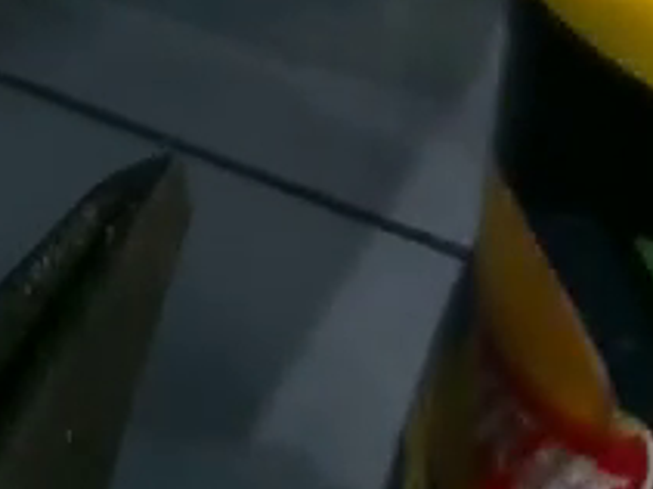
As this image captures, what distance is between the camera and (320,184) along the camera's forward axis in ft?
1.16

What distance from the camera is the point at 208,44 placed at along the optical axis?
0.41m

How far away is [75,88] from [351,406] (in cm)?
17.0

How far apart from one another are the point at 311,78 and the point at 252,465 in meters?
0.19

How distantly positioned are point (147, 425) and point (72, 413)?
0.583 ft

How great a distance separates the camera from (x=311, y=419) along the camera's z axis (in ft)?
0.91

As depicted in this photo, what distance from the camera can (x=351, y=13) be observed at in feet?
1.46

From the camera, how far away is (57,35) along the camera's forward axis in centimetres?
40.4

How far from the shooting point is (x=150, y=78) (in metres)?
0.39

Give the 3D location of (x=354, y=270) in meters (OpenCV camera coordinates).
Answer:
(0.010, 0.008, 0.323)

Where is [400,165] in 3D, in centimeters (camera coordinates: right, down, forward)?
(2.8, -2.9, 36.7)

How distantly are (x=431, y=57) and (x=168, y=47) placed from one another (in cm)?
10.6

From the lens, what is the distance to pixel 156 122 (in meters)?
0.37

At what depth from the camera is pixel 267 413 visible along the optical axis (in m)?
0.28

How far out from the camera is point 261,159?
1.183 ft

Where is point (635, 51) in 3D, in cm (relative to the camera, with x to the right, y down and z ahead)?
(2.2, -1.4, 6.9)
